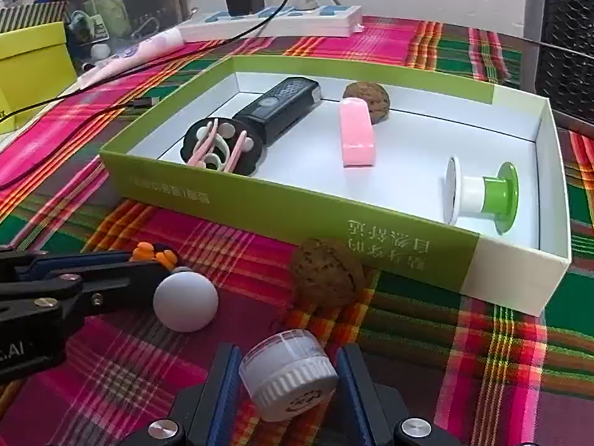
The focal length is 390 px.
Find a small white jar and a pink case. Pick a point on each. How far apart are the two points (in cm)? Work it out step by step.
Small white jar: at (288, 373), depth ≈ 10.3 cm
Pink case: at (354, 117), depth ≈ 20.6 cm
Offset across the image ≈ 11.7 cm
Depth offset = 20.6 - 10.3 = 10.3 cm
Total distance = √(offset across the image² + depth offset²) = √(11.7² + 10.3²) = 15.6 cm
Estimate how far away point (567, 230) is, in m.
0.117
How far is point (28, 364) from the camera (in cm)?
7.9
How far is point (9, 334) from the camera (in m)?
0.077
